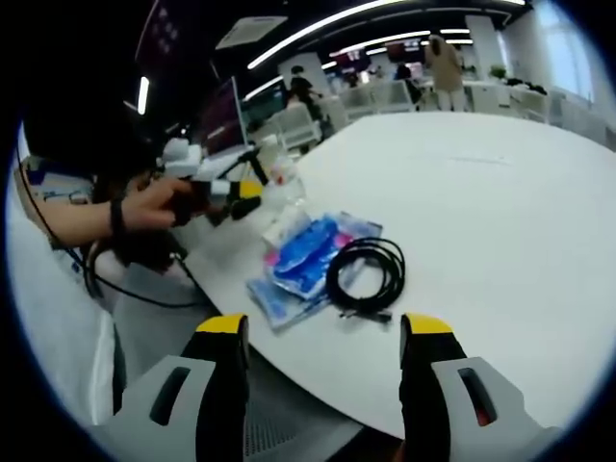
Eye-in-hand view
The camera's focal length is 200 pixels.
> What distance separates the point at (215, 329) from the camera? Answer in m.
0.082m.
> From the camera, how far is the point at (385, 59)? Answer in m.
2.344m.
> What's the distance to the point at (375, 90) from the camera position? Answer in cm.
221.5cm.
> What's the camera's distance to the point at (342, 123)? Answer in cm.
325.2cm.
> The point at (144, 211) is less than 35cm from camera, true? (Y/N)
Y.
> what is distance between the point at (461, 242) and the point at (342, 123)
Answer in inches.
138.6in.
